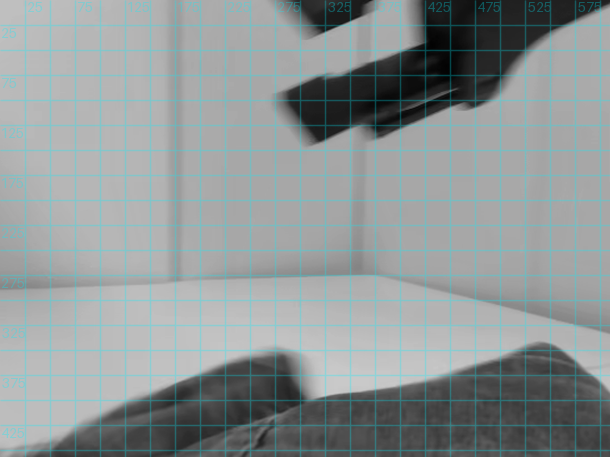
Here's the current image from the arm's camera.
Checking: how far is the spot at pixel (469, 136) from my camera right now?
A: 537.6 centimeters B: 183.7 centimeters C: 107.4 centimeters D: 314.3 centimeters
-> C: 107.4 centimeters
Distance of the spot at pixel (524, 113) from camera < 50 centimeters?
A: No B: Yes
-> A: No
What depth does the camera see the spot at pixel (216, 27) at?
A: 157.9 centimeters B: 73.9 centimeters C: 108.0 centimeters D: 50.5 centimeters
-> C: 108.0 centimeters
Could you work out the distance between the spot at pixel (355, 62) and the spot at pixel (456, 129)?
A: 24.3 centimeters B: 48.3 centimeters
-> A: 24.3 centimeters
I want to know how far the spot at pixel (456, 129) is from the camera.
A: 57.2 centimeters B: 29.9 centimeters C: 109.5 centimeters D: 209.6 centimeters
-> C: 109.5 centimeters
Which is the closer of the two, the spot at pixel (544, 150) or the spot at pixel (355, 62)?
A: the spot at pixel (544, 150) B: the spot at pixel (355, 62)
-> A: the spot at pixel (544, 150)
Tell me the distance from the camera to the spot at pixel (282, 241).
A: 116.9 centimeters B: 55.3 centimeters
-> A: 116.9 centimeters
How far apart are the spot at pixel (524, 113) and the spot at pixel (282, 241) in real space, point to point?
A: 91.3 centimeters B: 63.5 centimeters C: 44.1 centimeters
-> C: 44.1 centimeters
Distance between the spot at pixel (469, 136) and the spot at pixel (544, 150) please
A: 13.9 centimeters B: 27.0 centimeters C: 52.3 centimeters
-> A: 13.9 centimeters
